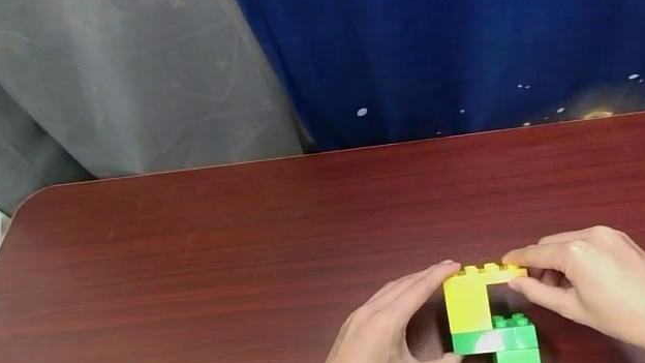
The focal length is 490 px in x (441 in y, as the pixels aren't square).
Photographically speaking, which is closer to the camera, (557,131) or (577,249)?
(577,249)

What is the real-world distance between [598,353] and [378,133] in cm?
34.0

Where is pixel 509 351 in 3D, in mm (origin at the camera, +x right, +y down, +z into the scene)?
(141, 141, 342)

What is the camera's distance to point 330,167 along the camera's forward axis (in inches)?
22.63

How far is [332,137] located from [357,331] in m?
0.301

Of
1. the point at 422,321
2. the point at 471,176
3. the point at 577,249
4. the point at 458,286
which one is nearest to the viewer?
the point at 577,249

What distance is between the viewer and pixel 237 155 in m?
0.602

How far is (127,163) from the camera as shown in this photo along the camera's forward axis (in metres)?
0.640

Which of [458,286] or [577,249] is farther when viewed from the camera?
[458,286]

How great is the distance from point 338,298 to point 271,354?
83 mm

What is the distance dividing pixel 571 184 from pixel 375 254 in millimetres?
219

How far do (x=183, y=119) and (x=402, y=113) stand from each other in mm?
235

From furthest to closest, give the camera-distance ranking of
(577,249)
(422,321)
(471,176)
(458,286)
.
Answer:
(471,176)
(422,321)
(458,286)
(577,249)

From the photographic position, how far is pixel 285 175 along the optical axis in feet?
1.908

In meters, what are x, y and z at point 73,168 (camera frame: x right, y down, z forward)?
(-0.335, -0.017, 0.706)

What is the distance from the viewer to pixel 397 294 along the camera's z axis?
341 mm

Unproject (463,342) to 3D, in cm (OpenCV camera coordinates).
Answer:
(10.8, 13.5, 35.1)

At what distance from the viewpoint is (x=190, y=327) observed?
477 mm

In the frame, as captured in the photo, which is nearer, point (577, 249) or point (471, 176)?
point (577, 249)

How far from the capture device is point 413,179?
535 mm

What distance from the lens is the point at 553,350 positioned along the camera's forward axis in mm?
383

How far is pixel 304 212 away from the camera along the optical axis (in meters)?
0.538

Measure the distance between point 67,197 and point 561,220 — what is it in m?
0.576
